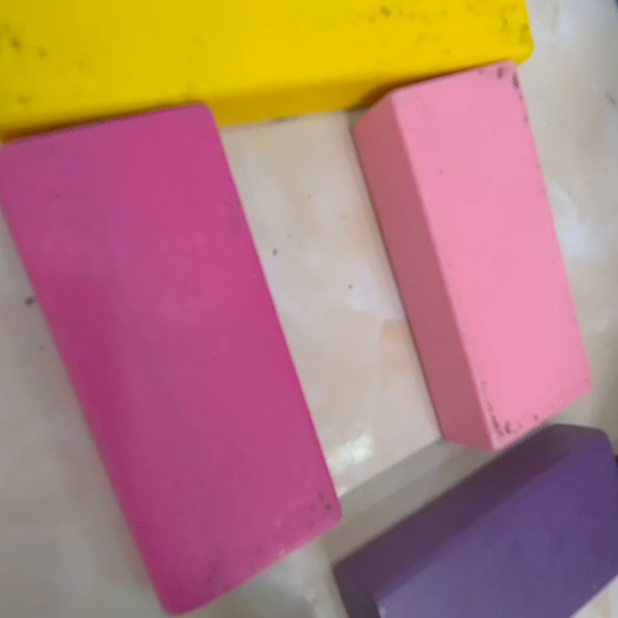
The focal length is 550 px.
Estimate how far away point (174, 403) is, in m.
0.07
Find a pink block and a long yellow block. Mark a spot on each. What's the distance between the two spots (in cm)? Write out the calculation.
Pink block: pixel (118, 196), depth ≈ 6.7 cm
Long yellow block: pixel (259, 4), depth ≈ 7.4 cm
Difference in the image plane ≈ 3.1 cm
Depth difference = 7.4 - 6.7 = 0.7 cm
Total distance = √(difference in the image plane² + depth difference²) = √(3.1² + 0.7²) = 3.2 cm
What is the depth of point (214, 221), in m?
0.07
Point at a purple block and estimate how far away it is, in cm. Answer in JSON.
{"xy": [464, 585], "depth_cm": 8.8}
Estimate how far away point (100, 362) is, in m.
0.07
